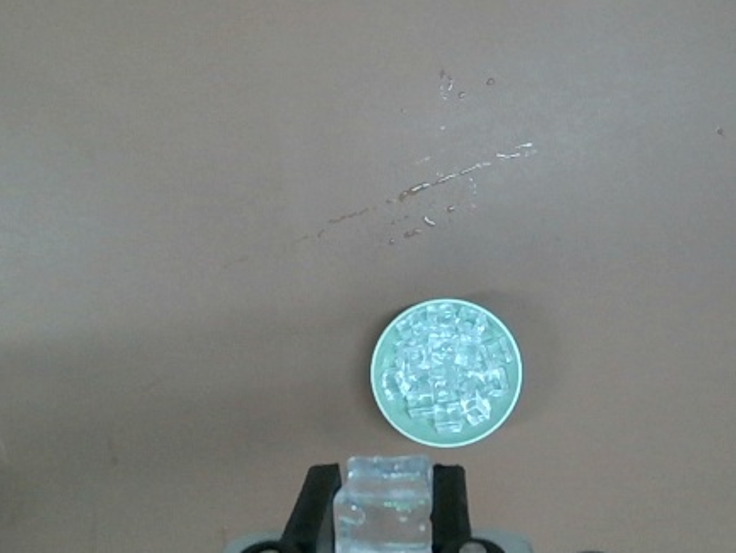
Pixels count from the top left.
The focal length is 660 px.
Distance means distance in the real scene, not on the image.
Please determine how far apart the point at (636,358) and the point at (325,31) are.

~16.9 inches

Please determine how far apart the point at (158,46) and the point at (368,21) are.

~7.8 inches

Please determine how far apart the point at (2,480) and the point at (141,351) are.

~7.7 inches

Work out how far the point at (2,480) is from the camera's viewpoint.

~27.2 inches

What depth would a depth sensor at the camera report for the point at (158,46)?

~24.7 inches

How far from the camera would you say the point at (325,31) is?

~24.1 inches

